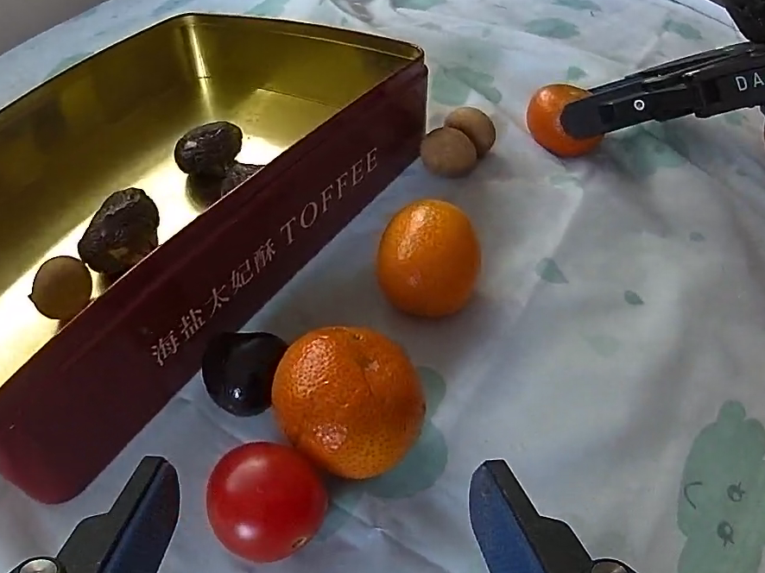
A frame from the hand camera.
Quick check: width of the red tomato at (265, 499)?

0.029 metres

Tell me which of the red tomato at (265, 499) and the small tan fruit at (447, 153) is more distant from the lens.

the small tan fruit

